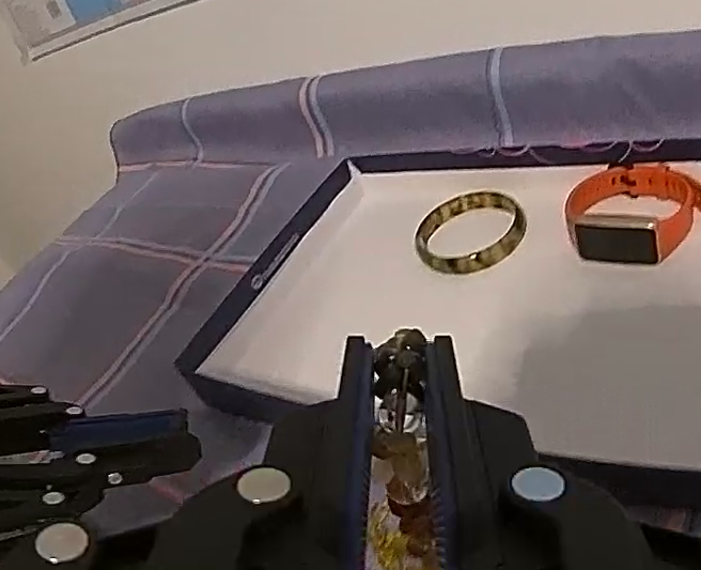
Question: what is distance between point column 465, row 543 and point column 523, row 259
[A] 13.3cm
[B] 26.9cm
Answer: [B] 26.9cm

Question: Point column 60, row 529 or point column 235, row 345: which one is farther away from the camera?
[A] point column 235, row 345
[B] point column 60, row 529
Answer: [A] point column 235, row 345

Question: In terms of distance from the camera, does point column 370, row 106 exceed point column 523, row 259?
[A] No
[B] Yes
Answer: [B] Yes

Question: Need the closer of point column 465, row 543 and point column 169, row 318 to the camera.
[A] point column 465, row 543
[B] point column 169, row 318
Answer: [A] point column 465, row 543

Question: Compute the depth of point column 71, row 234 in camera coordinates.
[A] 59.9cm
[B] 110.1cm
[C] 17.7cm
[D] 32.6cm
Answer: [A] 59.9cm

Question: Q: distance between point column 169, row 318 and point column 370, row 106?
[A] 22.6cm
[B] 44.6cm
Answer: [A] 22.6cm

